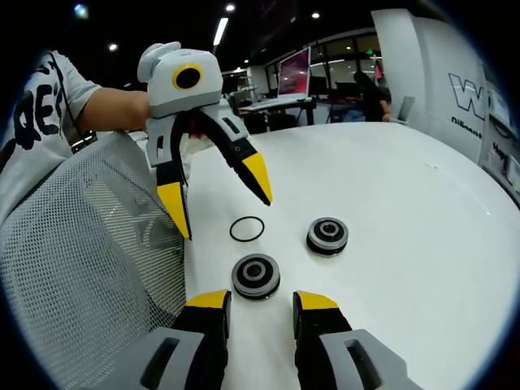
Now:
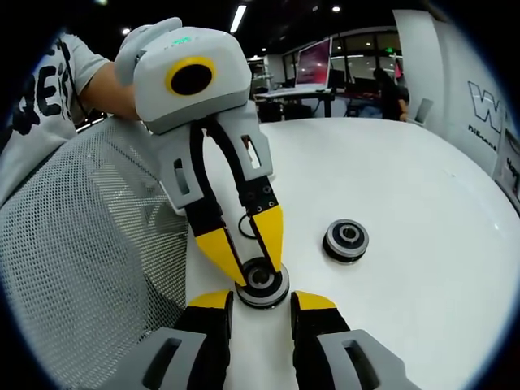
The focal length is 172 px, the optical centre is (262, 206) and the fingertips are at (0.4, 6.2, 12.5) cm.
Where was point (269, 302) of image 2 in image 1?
[262, 292]
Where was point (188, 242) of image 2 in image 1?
[185, 250]
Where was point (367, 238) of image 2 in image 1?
[347, 232]
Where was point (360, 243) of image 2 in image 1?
[340, 236]
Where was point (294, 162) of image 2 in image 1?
[278, 169]
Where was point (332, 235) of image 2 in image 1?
[314, 231]
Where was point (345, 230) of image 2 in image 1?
[326, 226]
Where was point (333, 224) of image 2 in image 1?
[314, 222]
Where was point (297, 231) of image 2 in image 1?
[282, 231]
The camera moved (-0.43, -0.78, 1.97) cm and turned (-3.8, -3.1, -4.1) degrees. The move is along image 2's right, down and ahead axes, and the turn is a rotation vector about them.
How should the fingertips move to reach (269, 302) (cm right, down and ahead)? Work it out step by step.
Same point in image 1: (262, 292)
Lens distortion: too large to triangulate
Estimated depth ≈ 10.9 cm
Right of the camera ≈ 0.5 cm
Down from the camera ≈ 6.8 cm
From the fingertips = (right, down, depth) − fingertips = (0.5, 6.8, 10.9) − (0.4, 6.2, 12.5) = (0.1, 0.6, -1.6) cm
If I closed now, would that point be between the fingertips? yes
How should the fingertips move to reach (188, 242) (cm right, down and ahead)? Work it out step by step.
Same point in image 1: (185, 250)
Lens distortion: too large to triangulate
Estimated depth ≈ 18.2 cm
Right of the camera ≈ -8.4 cm
Down from the camera ≈ 4.1 cm
From the fingertips = (right, down, depth) − fingertips = (-8.4, 4.1, 18.2) − (0.4, 6.2, 12.5) = (-8.8, -2.1, 5.7) cm
If I closed now, would that point be between the fingertips? no
